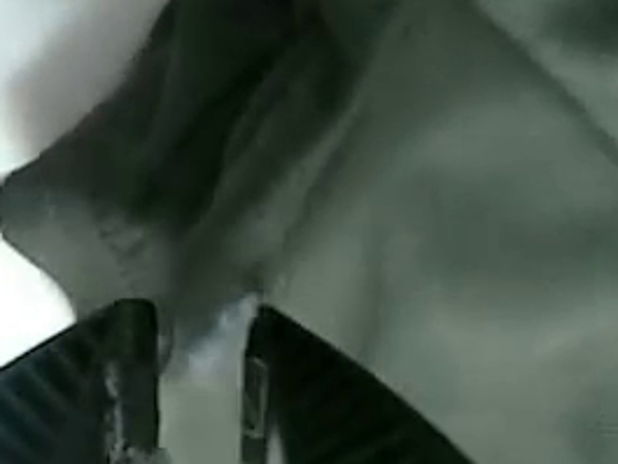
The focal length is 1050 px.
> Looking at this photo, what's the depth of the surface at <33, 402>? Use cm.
11.0
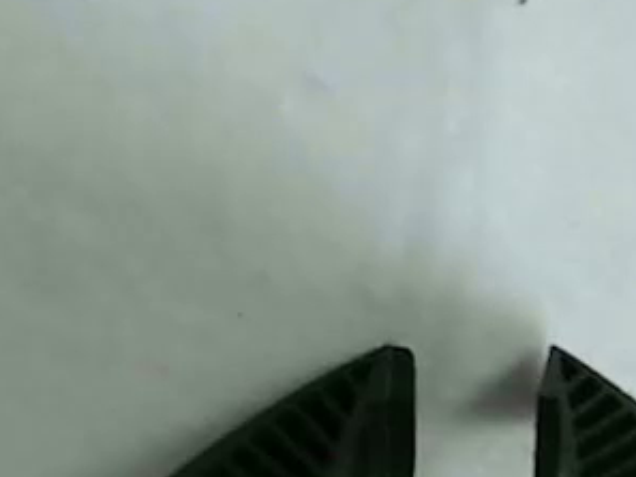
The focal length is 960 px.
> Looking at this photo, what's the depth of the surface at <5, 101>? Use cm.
11.0
